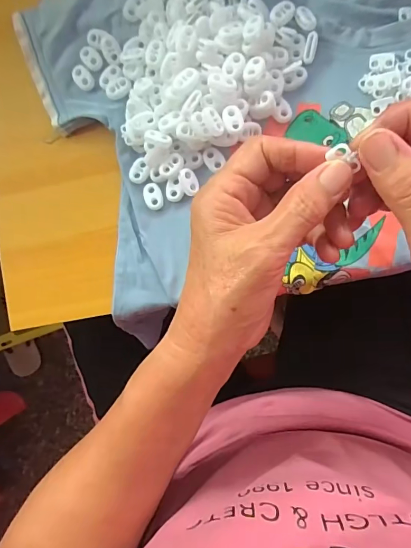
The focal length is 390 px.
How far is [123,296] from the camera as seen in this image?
321mm

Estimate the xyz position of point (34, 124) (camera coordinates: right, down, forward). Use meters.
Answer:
(-0.163, -0.142, 0.364)

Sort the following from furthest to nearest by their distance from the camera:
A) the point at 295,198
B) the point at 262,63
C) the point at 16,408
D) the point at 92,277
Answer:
the point at 16,408 > the point at 92,277 > the point at 262,63 > the point at 295,198

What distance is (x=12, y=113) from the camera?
0.356 meters

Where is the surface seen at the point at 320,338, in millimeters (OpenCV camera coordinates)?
(150, 84, 506)

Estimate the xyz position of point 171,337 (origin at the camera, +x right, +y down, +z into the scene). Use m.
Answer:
(-0.019, 0.037, 0.221)

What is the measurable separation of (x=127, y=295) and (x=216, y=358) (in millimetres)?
134

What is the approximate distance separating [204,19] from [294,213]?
204mm

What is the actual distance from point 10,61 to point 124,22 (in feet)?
0.388

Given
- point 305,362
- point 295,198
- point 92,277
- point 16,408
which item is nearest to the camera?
point 295,198

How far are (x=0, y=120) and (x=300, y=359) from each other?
0.428 metres

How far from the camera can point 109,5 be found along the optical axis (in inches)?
12.71

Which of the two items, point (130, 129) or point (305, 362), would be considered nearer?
point (130, 129)

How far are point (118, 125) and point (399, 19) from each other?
0.780 feet

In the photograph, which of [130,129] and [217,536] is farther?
[130,129]

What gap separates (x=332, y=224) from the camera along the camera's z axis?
0.216 m

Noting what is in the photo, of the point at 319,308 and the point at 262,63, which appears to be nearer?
the point at 262,63

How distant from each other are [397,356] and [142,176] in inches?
14.49

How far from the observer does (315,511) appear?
22.0 centimetres

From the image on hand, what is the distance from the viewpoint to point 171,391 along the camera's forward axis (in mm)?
220

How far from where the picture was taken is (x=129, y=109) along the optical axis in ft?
1.036

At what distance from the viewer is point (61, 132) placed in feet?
1.079

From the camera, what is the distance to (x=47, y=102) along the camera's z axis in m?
0.333
